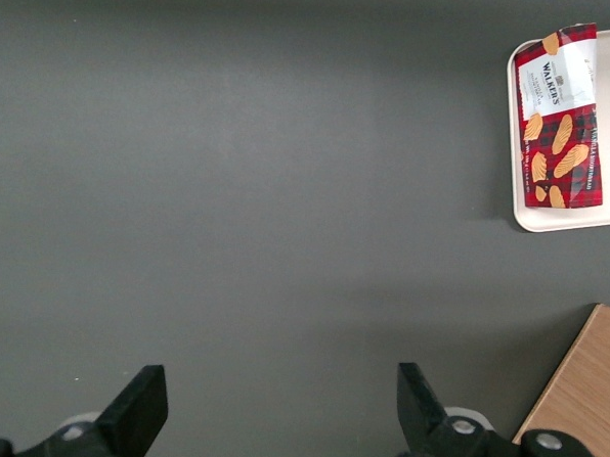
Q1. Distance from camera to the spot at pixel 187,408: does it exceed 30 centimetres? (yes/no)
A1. Yes

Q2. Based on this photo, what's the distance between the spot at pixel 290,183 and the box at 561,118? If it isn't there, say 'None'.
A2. 36.2 centimetres

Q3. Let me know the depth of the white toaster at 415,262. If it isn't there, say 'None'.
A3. None

